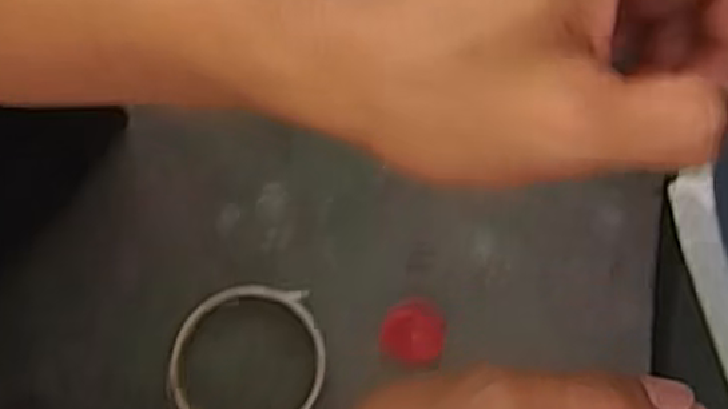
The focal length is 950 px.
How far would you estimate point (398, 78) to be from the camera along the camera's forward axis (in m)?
0.240

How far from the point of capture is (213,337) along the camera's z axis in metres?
0.531

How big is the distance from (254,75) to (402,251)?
0.979 feet

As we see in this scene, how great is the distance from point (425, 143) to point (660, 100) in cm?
5.8

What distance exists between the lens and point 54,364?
0.528 metres

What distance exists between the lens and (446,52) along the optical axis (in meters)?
0.233

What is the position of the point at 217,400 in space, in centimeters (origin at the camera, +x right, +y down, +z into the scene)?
(-7.9, 10.4, 52.2)

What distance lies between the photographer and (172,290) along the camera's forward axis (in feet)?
1.763

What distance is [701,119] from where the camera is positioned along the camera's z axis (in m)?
0.225

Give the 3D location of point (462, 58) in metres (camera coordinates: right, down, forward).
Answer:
(0.024, -0.036, 0.231)

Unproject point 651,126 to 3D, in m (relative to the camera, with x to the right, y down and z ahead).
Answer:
(0.068, -0.019, 0.225)

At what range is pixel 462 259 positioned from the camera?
53.9 cm

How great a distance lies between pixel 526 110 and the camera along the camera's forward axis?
227 mm

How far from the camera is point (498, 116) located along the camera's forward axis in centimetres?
22.9
